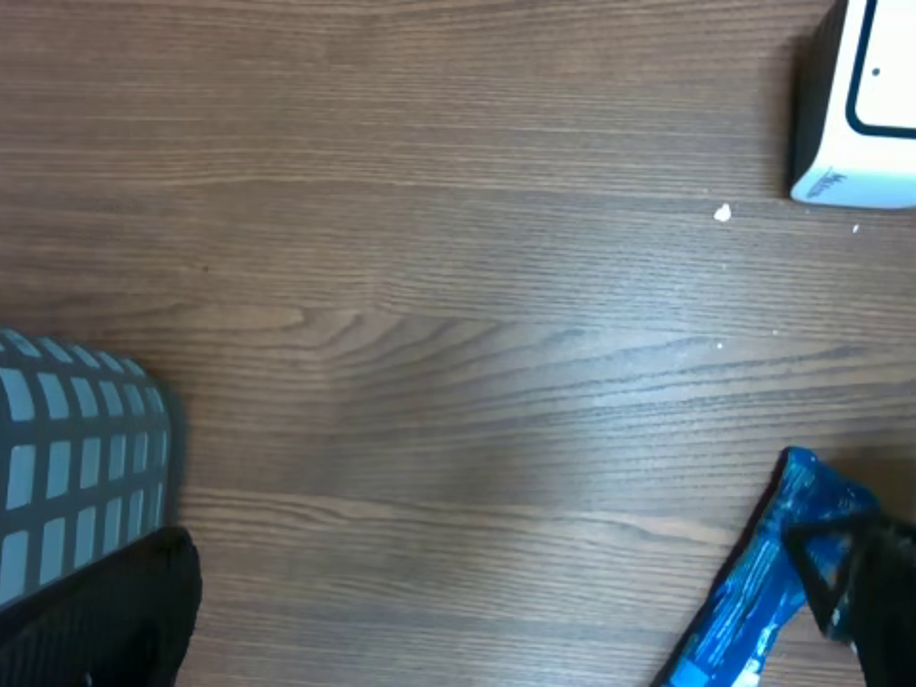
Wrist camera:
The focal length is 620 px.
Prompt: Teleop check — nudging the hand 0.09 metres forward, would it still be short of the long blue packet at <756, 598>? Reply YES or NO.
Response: YES

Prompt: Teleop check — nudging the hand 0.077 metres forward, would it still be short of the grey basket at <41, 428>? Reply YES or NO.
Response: YES

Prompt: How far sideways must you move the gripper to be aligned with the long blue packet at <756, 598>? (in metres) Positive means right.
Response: 0.15

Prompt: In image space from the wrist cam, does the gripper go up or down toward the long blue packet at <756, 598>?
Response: down

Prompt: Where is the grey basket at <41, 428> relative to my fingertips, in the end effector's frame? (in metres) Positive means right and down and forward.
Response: -0.20, 0.07, 0.14

